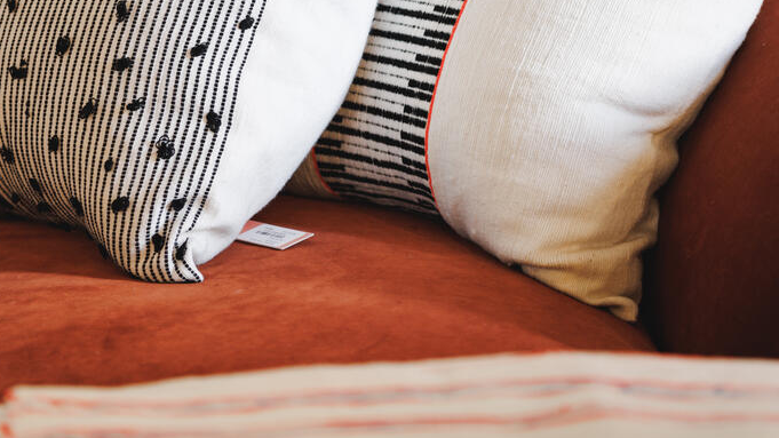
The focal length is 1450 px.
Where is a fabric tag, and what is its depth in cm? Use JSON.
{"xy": [271, 236], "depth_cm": 118.6}
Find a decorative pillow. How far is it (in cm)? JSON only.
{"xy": [564, 1], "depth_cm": 111.1}
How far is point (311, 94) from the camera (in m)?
1.129
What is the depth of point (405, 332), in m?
0.989
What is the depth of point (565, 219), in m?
1.109
